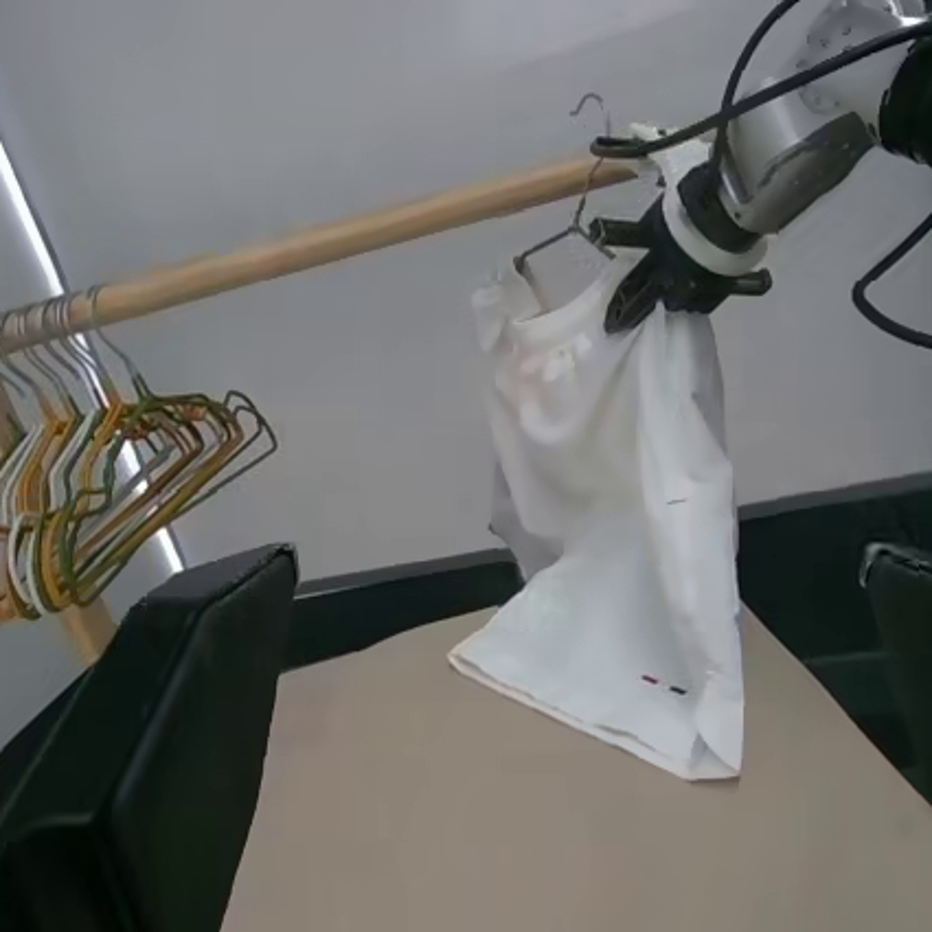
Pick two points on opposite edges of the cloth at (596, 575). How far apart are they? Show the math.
Actual size: about 29.2 cm
Endpoints: (596, 281), (596, 735)
Size in the image = 735 - 281 = 454 px
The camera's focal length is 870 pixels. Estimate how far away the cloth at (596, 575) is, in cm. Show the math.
Distance from the camera = focal length * actual size / size in the image = 870 * 29.2 / 454 = 56.0 cm
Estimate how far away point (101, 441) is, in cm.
65.4
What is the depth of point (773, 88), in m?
0.399
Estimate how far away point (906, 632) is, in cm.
9.5
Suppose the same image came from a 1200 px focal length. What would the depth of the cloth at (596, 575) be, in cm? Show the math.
Distance from the camera = focal length * actual size / size in the image = 1200 * 29.2 / 454 = 77.2 cm
